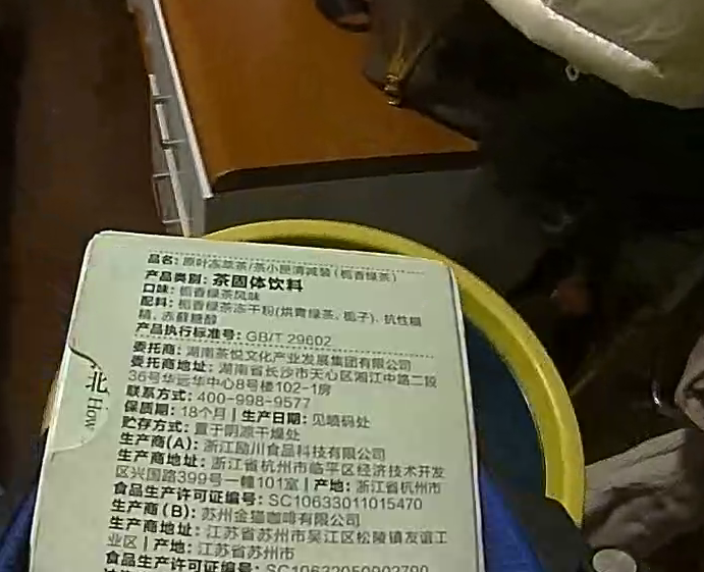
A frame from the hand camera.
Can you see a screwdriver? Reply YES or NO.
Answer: NO
